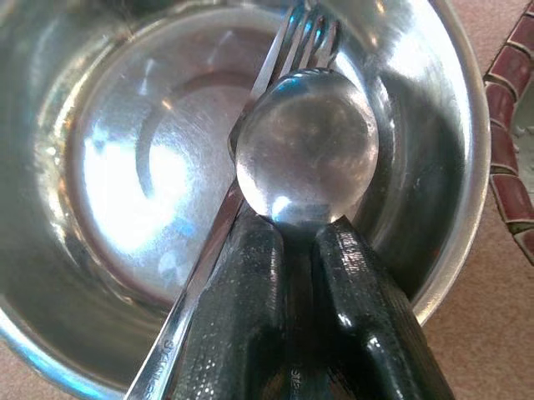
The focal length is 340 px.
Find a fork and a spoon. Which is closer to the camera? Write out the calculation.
Fork: pixel (284, 50), depth: about 12.6 cm
Spoon: pixel (304, 150), depth: about 7.9 cm
Depths: 7.9 < 12.6
Closer: spoon
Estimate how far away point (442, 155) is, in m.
0.096
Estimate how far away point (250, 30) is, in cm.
13.3
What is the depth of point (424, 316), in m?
0.079
